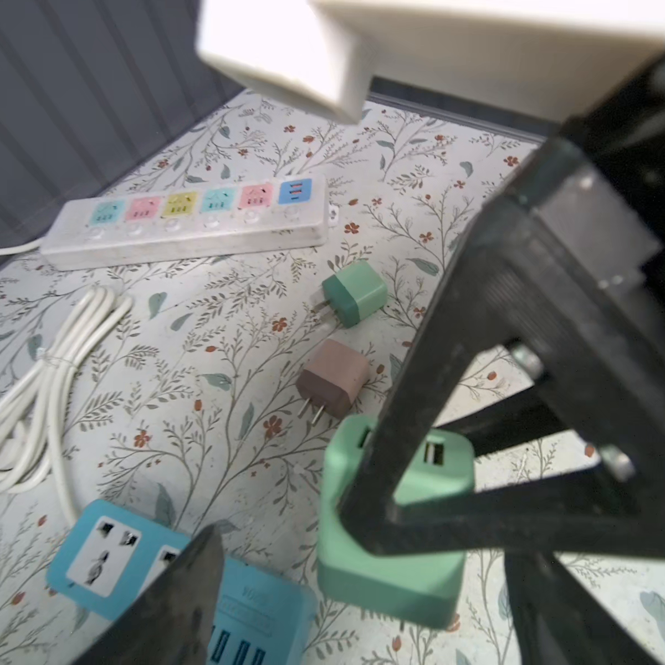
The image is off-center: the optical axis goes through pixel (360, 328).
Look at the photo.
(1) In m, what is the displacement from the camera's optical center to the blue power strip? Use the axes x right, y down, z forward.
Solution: [-0.053, 0.144, 0.202]
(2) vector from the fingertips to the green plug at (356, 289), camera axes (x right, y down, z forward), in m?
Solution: [-0.004, -0.085, 0.224]
